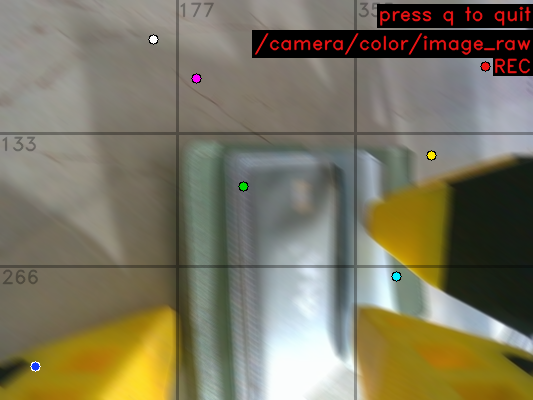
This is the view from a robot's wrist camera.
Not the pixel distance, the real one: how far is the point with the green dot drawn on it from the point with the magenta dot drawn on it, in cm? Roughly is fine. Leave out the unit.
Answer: 4
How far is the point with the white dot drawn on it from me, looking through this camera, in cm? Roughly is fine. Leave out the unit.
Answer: 9
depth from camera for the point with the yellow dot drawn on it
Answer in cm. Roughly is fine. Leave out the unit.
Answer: 24
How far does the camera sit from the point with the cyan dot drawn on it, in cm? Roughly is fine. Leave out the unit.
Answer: 17
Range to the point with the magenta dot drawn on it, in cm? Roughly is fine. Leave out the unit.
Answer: 10
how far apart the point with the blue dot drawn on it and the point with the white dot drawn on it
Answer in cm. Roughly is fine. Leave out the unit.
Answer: 8
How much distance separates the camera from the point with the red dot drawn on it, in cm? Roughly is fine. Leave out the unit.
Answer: 33
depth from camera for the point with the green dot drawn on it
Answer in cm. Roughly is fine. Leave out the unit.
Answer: 10
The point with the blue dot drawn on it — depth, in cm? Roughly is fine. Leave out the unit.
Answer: 6
